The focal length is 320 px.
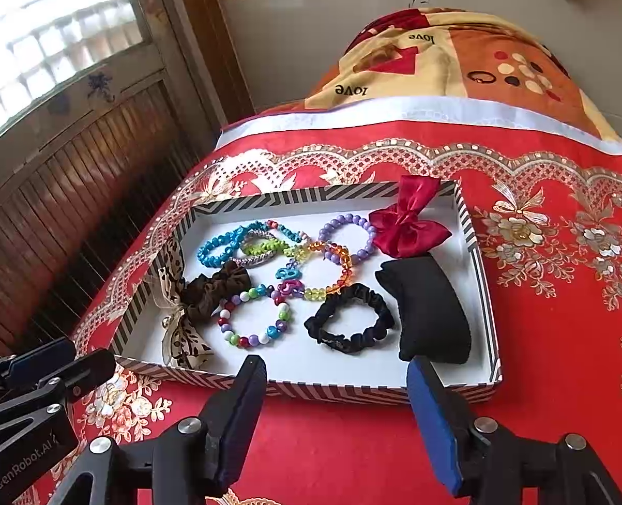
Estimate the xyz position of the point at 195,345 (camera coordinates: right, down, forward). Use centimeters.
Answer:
(-9.9, 7.7, 25.0)

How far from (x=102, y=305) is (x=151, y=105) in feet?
1.486

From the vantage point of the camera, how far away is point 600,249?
0.237 m

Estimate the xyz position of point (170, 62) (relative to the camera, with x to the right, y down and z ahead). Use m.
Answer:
(-0.331, -0.448, 0.596)

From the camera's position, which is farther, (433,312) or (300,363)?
(300,363)

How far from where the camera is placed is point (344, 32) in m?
0.621

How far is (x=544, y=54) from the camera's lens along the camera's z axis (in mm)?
420

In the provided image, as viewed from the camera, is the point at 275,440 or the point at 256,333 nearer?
the point at 275,440

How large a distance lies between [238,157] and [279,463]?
0.441m

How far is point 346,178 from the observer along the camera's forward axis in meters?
0.398

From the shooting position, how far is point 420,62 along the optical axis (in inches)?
17.56

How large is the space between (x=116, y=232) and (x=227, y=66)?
1.680 ft

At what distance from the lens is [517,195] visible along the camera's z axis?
319mm

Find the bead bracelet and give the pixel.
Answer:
[254, 319]

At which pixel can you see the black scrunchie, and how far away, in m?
(350, 319), 0.259 m

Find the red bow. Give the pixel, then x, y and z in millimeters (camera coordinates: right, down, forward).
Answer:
[409,221], at (92, -30, 289)

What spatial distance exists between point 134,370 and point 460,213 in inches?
13.84

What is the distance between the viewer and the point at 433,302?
21.0cm

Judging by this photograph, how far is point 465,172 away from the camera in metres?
0.349
